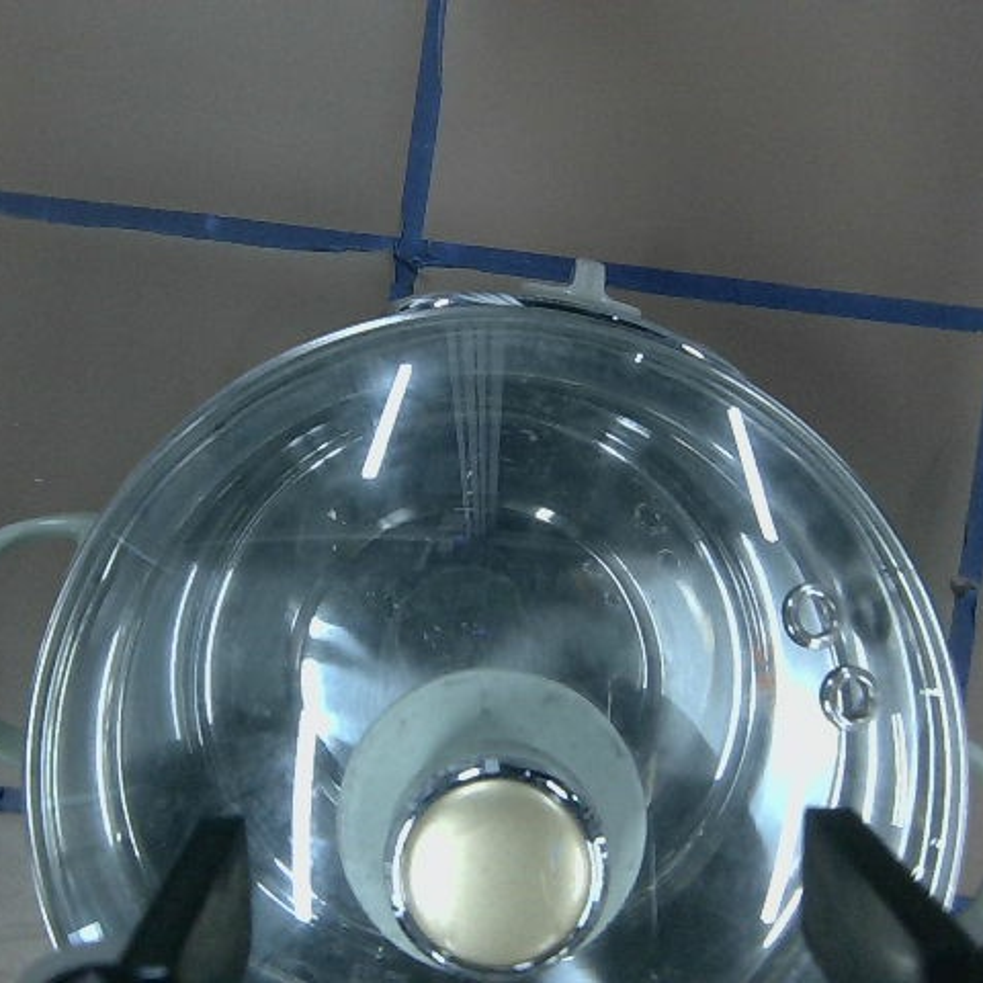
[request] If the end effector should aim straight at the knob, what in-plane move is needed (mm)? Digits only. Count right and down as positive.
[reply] [-3, 19]
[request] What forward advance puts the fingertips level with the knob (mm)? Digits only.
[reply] 26
